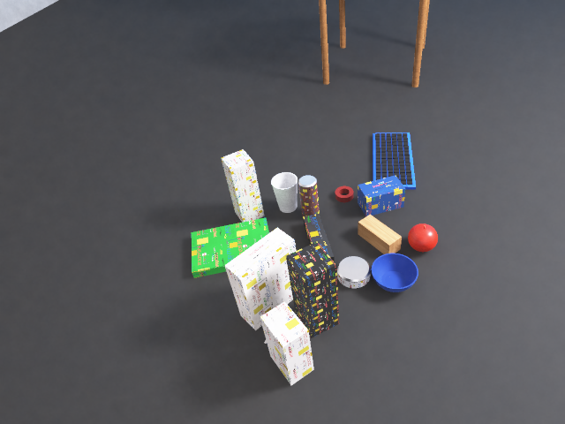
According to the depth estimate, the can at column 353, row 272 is 1.1 m from the camera.
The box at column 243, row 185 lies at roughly 1.2 m from the camera.
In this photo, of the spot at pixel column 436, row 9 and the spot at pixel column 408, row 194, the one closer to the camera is the spot at pixel column 408, row 194.
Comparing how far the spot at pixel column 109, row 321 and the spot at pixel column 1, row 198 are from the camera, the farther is the spot at pixel column 1, row 198.
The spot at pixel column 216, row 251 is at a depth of 1.2 m.
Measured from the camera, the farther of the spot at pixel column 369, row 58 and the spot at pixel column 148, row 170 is the spot at pixel column 369, row 58.
